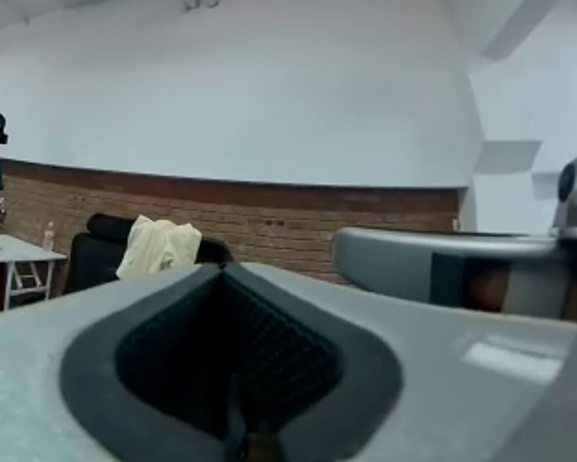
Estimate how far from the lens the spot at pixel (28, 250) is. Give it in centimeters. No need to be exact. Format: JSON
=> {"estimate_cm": 161}
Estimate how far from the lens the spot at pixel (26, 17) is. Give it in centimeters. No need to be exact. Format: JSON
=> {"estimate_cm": 155}
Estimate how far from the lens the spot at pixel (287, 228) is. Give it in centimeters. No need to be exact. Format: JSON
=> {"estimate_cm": 172}
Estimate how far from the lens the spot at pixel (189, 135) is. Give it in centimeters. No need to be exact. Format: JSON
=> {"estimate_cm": 160}
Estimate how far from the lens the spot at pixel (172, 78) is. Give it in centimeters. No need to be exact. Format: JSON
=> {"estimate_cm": 159}
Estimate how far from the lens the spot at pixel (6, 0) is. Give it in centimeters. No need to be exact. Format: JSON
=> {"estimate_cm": 124}
